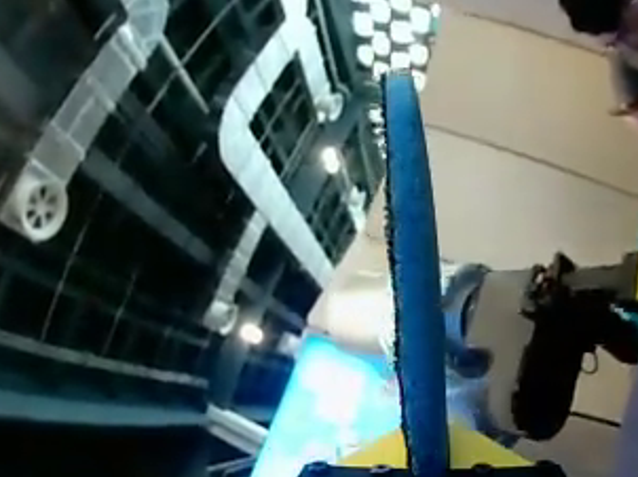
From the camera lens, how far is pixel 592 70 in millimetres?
2278

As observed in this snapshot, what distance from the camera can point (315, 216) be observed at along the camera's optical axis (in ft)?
22.950

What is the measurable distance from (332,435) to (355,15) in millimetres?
5647

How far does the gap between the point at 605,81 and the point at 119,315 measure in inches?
223.27

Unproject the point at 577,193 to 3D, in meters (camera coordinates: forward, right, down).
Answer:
(2.310, 1.515, -0.288)

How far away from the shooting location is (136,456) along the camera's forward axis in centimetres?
553.1

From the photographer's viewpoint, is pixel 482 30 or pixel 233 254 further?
pixel 233 254

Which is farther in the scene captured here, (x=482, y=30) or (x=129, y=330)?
(x=129, y=330)

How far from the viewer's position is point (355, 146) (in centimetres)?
709.1

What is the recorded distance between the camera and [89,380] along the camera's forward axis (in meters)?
5.025

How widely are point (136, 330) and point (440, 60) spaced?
16.427ft

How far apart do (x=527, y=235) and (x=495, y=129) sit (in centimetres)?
70.7

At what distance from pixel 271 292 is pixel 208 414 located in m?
2.178

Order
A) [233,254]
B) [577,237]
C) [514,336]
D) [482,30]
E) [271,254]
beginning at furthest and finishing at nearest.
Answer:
1. [271,254]
2. [233,254]
3. [482,30]
4. [577,237]
5. [514,336]

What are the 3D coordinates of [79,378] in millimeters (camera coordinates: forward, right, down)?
(4875, -3150, 1662)

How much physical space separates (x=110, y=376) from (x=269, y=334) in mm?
2674

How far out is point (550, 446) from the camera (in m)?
1.700

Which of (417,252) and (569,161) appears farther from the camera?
(569,161)

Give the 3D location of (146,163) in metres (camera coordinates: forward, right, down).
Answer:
(4.934, -2.063, -0.868)

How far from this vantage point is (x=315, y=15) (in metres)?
5.760

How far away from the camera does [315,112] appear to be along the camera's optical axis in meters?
6.660

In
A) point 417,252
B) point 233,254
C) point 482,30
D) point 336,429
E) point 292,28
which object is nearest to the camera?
point 417,252

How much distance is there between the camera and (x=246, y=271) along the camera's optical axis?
6.481 m
